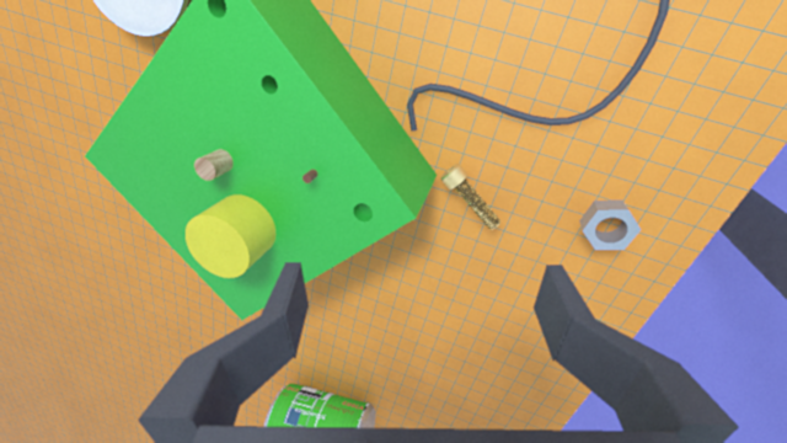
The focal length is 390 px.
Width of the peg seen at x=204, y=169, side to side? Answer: approximately 15mm
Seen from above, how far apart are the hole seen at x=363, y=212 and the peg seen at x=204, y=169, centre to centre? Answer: approximately 102mm
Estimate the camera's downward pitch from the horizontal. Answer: approximately 59°
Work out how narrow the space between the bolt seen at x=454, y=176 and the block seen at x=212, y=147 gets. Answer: approximately 4mm
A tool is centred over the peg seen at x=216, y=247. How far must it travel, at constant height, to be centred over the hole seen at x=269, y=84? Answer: approximately 105mm
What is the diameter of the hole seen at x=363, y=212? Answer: approximately 13mm
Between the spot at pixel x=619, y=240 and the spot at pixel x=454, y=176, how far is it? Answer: approximately 126mm
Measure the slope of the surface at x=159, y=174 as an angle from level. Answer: approximately 0°
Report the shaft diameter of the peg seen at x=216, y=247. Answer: approximately 48mm
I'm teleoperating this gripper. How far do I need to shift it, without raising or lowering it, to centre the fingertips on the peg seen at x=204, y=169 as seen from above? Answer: approximately 157mm
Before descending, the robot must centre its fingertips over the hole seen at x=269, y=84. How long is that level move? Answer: approximately 126mm
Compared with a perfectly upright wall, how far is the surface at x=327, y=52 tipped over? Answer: approximately 0°
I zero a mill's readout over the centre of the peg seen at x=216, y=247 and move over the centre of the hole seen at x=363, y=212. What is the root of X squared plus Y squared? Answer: approximately 94mm
